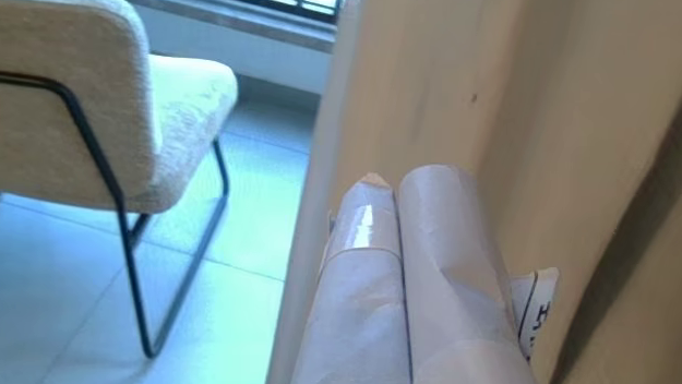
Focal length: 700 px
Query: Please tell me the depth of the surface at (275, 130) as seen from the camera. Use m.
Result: 2.43
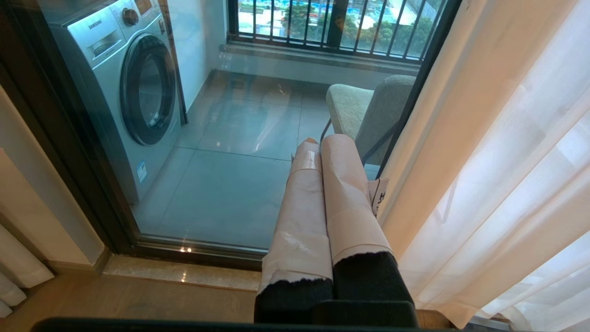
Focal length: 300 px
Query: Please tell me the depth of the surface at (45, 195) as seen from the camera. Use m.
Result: 0.92
